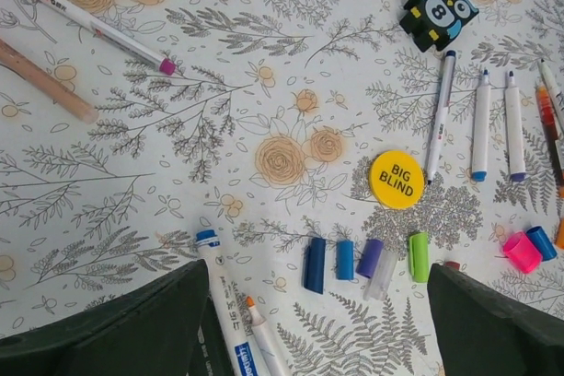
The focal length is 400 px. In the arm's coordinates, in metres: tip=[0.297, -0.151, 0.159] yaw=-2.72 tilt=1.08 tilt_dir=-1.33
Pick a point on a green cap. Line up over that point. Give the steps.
Green cap: pixel (419, 240)
Spot straight below the gripper: (251, 284)
Offset right in the picture: about 0.134 m
Offset up in the picture: about 0.037 m
Picture right, in the arm's axes = (cos(yaw), sin(yaw)) = (cos(-2.72), sin(-2.72)) = (-0.912, -0.409)
Picture up, in the arm's axes = (-sin(yaw), cos(yaw)) = (0.409, -0.912)
Move = offset right * picture right + offset up * picture up = 0.134 * (-0.912, -0.409) + 0.037 * (0.409, -0.912) = (-0.107, -0.089) m
New position = tip + move = (0.297, -0.151) + (-0.107, -0.089) = (0.190, -0.240) m
Length of the move = sqrt((-0.107)^2 + (-0.089)^2) = 0.139 m
Already lined up (within 0.02 m)? 0.139 >= 0.02, so no
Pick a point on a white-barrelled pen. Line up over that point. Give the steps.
White-barrelled pen: pixel (513, 91)
Spot straight below the gripper: (251, 284)
Offset right in the picture: about 0.243 m
Offset up in the picture: about 0.188 m
Picture right, in the arm's axes = (cos(yaw), sin(yaw)) = (cos(-2.72), sin(-2.72)) = (-0.912, -0.409)
Picture up, in the arm's axes = (-sin(yaw), cos(yaw)) = (0.409, -0.912)
Move = offset right * picture right + offset up * picture up = 0.243 * (-0.912, -0.409) + 0.188 * (0.409, -0.912) = (-0.145, -0.271) m
New position = tip + move = (0.297, -0.151) + (-0.145, -0.271) = (0.152, -0.422) m
Length of the move = sqrt((-0.145)^2 + (-0.271)^2) = 0.307 m
Already lined up (within 0.02 m)? 0.307 >= 0.02, so no
